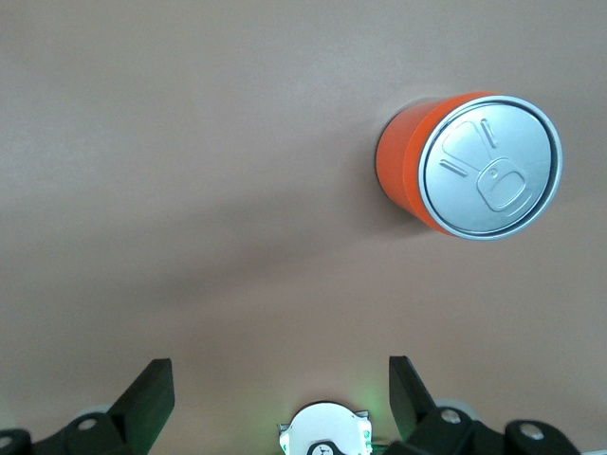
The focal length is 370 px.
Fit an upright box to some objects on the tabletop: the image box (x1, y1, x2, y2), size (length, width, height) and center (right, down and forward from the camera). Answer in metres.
1. orange can: [377, 92, 562, 240]; [0.177, 0.159, 0.203]; [0.205, -0.092, 0.511] m

